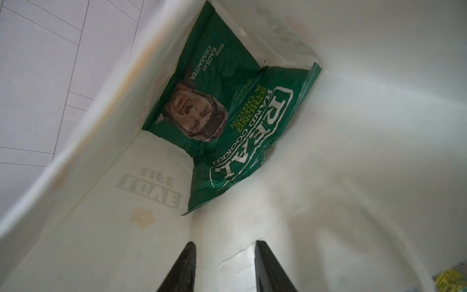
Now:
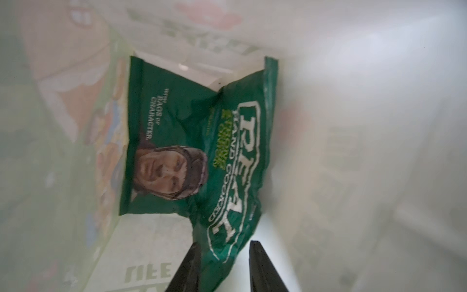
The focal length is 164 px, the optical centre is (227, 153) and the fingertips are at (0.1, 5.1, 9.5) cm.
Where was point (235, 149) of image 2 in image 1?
[256, 119]
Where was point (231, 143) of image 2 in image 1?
[255, 114]
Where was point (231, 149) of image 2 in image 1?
[253, 119]
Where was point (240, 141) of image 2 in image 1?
[265, 114]
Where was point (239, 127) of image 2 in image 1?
[268, 104]
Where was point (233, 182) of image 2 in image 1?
[245, 143]
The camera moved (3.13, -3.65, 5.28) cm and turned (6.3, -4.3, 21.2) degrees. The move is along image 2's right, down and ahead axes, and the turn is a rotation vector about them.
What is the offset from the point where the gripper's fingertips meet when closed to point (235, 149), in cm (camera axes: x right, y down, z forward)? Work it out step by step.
In image 1: (256, 119)
Lens distortion: small, but non-square pixels can throw off triangulation
Depth ~ 15.3 cm
Right of the camera = (x - centre x) * depth / focal length = (235 - 227) * 15.3 / 164 = 0.7 cm
Down from the camera = (y - centre y) * depth / focal length = (149 - 153) * 15.3 / 164 = -0.4 cm
Offset = (right, down, depth) - fingertips = (0.7, -0.4, 15.3) - (0.1, 5.1, 9.5) = (0.6, -5.5, 5.8) cm
Between the fingers? no
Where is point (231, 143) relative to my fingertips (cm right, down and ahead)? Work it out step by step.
In image 1: (255, 114)
Lens distortion: small
Without the rotation = (255, 114) rotated by (-6.3, 4.3, -21.2) degrees = (254, 122)
Disparity in x = 254 - 231 = 23 px
Pixels from centre = 254 - 227 = 27 px
Depth = (focal length * move right - pixels from centre * move ahead) / disparity = (164 * 3.13 - 27 * 5.28) / 23 = (513.32 - 142.56) / 23 = 370.76 / 23 = 16.1 cm
Right of the camera = (x - centre x) * depth / focal length = (231 - 227) * 16.1 / 164 = 0.4 cm
Down from the camera = (y - centre y) * depth / focal length = (143 - 153) * 16.1 / 164 = -1.0 cm
Offset = (right, down, depth) - fingertips = (0.4, -1.0, 16.1) - (0.1, 5.1, 9.5) = (0.3, -6.1, 6.6) cm
Between the fingers? no
